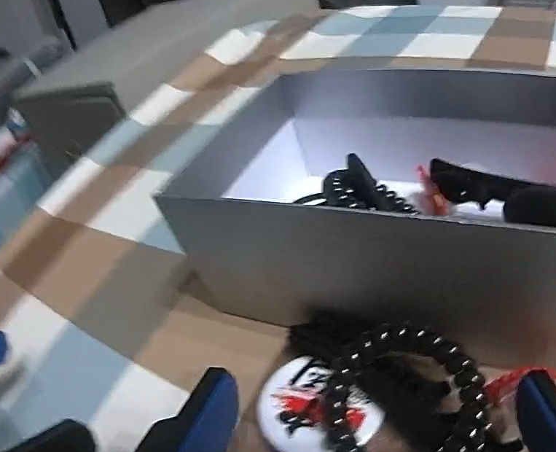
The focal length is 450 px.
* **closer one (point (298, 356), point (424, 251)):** point (424, 251)
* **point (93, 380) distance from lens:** 18.8 cm
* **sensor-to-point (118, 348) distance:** 19.8 cm
